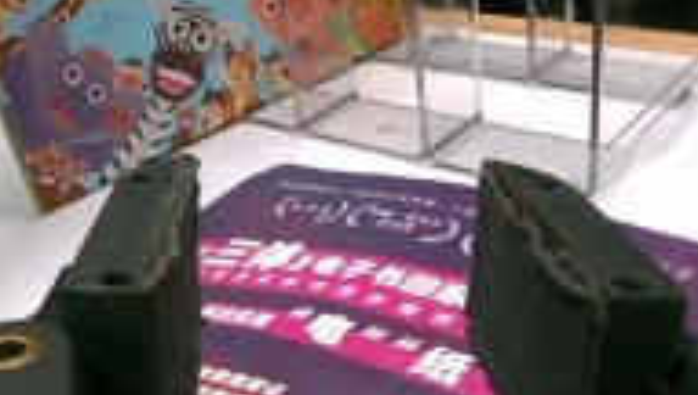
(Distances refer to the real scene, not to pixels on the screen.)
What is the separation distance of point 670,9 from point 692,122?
56mm

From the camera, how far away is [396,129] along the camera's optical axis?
40.8 cm

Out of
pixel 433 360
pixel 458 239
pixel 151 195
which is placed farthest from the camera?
pixel 458 239

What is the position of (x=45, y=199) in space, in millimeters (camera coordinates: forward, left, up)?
(380, 150, -1)

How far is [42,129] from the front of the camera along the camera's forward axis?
372mm

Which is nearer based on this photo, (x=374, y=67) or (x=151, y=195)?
(x=151, y=195)

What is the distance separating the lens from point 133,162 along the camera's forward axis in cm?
41.0

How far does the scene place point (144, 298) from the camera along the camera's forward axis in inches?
2.88

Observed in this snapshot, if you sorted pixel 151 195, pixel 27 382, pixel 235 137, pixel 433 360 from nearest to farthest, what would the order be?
pixel 27 382 < pixel 151 195 < pixel 433 360 < pixel 235 137

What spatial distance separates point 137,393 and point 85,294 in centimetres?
1.1

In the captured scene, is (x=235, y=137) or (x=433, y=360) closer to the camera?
(x=433, y=360)

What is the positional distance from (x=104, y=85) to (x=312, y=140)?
10.9cm

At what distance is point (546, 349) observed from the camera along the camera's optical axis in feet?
0.29

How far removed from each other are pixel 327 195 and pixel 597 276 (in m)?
0.20

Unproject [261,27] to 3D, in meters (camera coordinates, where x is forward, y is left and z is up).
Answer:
(0.441, 0.050, 0.095)

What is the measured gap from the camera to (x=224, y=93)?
1.430 ft

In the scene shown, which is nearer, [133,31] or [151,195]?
[151,195]

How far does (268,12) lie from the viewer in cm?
44.1

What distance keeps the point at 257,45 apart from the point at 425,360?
0.28 m

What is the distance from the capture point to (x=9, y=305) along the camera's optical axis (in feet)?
1.04

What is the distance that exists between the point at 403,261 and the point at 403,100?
0.22m

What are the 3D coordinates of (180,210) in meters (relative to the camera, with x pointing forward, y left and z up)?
(0.093, 0.020, -0.001)

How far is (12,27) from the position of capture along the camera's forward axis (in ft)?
1.15
